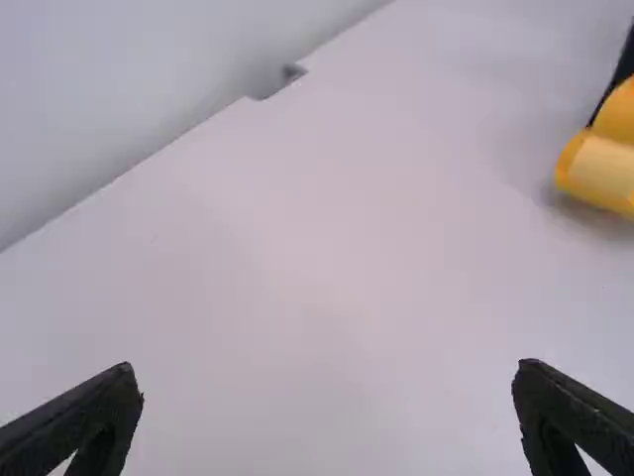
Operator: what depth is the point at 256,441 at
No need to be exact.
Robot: Around 19 cm.
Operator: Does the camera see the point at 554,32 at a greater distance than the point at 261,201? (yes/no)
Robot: Yes
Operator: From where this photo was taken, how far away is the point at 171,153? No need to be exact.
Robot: Depth: 38 cm.
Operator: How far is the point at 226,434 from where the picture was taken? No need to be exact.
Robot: Looks like 20 cm.
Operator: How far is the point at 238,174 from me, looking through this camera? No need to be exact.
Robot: The camera is 33 cm from the point at 238,174.
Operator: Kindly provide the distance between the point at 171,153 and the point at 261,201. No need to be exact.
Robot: I'd say 13 cm.
